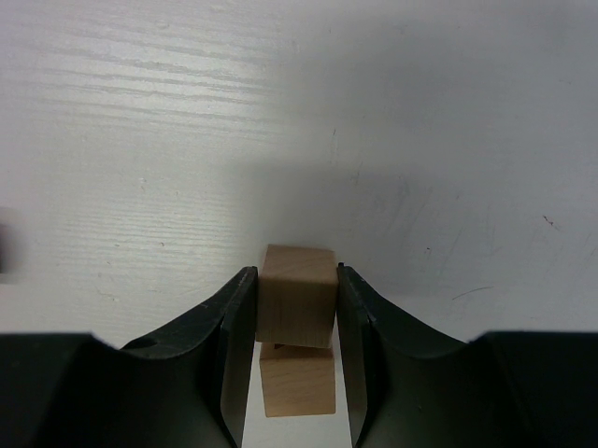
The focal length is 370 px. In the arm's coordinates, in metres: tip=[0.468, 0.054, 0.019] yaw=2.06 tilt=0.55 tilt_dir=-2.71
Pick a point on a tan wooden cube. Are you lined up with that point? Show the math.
Tan wooden cube: pixel (297, 294)
Where the gripper would land: (295, 273)
Offset right in the picture ≈ 0.000 m
Offset up in the picture ≈ 0.001 m
Picture right, in the arm's axes = (cos(yaw), sin(yaw)) = (cos(2.06), sin(2.06)) = (-0.470, 0.883)
Picture up, in the arm's axes = (-sin(yaw), cos(yaw)) = (-0.883, -0.470)
Move = offset right × picture right + offset up × picture up = 0.000 × (-0.470, 0.883) + 0.001 × (-0.883, -0.470) = (-0.001, 0.000) m
Goal = tip + move = (0.468, 0.054) + (-0.001, 0.000) = (0.467, 0.054) m
Distance to move = √((-0.001)² + 0.000²) = 0.001 m
Lined up (within 0.02 m)? 0.001 < 0.02, so yes
